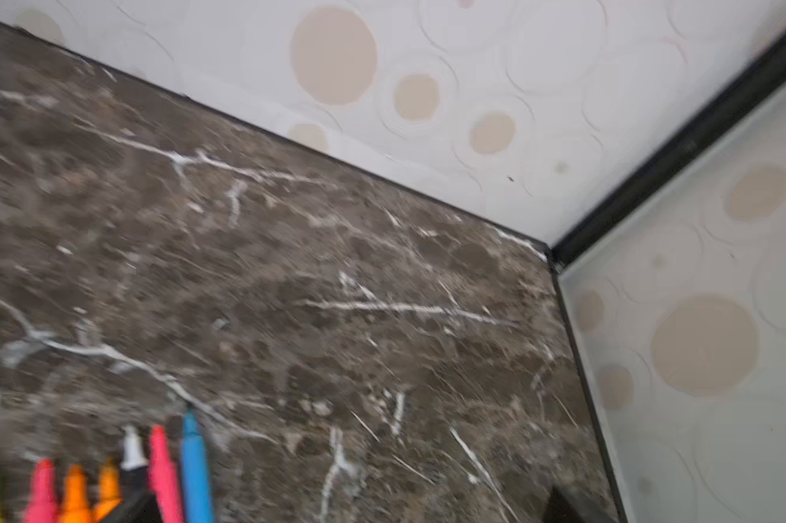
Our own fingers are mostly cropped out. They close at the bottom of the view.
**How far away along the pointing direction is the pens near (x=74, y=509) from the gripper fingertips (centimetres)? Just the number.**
8.8

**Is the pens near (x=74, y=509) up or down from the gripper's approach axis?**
down

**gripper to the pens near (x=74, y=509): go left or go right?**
left

